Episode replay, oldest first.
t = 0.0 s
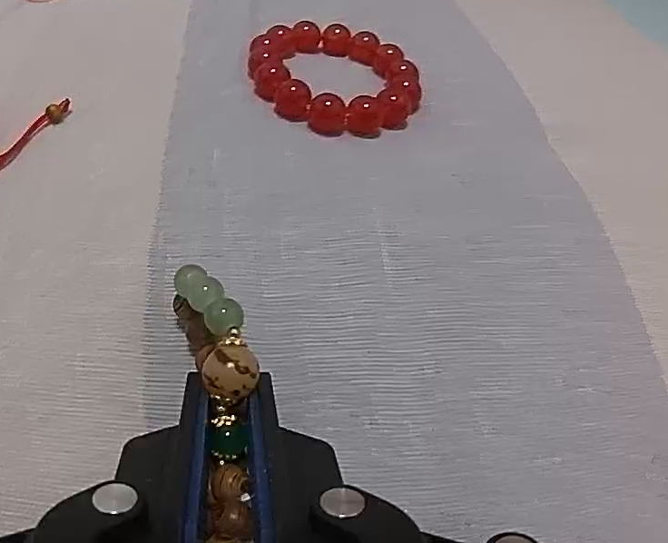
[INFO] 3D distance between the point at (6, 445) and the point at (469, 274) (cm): 12.9
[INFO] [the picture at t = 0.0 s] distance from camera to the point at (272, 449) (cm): 8.6
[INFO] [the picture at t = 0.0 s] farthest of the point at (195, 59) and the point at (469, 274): point at (195, 59)
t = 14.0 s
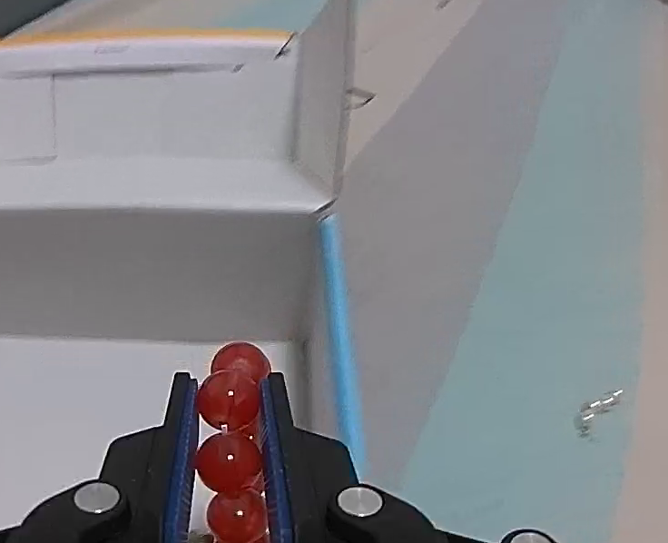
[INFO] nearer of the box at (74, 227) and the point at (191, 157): box at (74, 227)
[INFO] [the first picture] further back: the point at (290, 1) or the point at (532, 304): point at (290, 1)
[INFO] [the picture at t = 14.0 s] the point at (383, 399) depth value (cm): 34.3
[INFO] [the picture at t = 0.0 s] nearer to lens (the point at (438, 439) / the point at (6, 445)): point at (6, 445)
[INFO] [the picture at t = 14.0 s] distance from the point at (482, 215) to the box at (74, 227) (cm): 33.6
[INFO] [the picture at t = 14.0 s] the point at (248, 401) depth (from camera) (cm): 12.4
